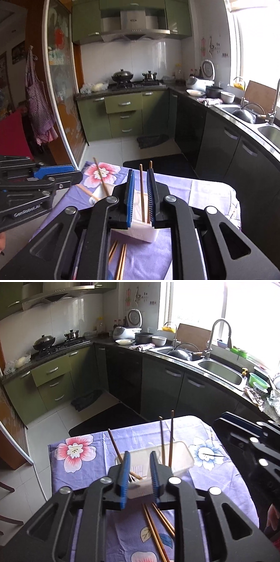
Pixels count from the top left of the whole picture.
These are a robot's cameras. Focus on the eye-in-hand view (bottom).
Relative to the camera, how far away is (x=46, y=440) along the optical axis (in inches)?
51.14

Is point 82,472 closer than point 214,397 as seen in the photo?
Yes

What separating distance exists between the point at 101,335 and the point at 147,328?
96.0 cm

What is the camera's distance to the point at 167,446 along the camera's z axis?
0.871 ft

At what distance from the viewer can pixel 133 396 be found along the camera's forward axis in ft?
4.74

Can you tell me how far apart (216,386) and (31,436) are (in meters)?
2.04

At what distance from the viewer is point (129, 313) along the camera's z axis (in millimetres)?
1249

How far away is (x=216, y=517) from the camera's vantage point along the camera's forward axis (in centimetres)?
4.6

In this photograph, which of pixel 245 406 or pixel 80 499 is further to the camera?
pixel 245 406

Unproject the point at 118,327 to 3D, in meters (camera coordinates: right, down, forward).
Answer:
(-0.256, -1.115, 1.261)

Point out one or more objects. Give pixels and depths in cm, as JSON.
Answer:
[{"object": "translucent white plastic basket", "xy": [180, 454], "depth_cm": 25.4}, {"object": "flowered tabletop", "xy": [80, 469], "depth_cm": 37.5}]

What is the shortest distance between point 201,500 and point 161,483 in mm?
29

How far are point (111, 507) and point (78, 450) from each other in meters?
0.42

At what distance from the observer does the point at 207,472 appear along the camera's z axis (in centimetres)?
37.5

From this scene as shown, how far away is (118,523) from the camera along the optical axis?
0.880 ft

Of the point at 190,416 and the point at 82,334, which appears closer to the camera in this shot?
the point at 190,416

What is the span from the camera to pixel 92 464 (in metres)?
0.39

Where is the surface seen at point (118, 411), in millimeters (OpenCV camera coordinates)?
(-282, -142, 1675)
